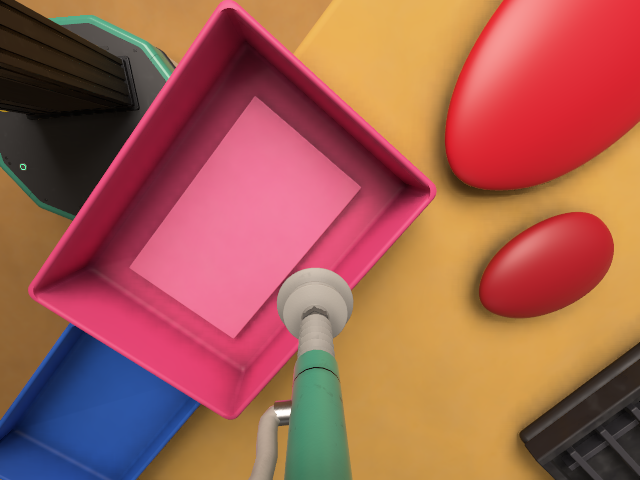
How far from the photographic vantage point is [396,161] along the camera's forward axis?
0.316 metres

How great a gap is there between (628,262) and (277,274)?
1.578 ft

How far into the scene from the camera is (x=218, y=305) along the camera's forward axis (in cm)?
41.1

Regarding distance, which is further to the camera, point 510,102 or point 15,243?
point 15,243

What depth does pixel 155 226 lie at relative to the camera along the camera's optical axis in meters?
0.395

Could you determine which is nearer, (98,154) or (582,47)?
(582,47)

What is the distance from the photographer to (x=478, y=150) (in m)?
0.352

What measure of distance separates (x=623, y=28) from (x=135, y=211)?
56.1 cm

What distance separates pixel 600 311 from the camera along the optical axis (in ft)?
1.495

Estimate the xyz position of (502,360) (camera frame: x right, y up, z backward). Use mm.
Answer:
(269, -177, -469)

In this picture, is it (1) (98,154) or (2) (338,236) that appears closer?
(2) (338,236)

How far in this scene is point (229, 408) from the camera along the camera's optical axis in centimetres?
37.7

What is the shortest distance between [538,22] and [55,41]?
2.539 feet

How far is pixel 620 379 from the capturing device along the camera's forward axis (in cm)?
44.9

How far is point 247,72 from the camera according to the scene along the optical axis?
357 millimetres

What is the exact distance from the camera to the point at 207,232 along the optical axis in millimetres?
388

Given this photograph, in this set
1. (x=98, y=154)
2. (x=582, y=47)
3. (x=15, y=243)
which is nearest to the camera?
(x=582, y=47)

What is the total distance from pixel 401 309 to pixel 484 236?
0.483 feet

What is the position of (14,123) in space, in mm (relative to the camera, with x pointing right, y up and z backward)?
(-816, 311, -850)

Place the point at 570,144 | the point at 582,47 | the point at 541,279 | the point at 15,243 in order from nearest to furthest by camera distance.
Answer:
1. the point at 582,47
2. the point at 570,144
3. the point at 541,279
4. the point at 15,243

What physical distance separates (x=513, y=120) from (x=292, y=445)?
1.242ft

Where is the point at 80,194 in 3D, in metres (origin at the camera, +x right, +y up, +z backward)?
(-0.678, 0.129, -0.901)

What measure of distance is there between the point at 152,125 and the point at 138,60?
28.00 inches
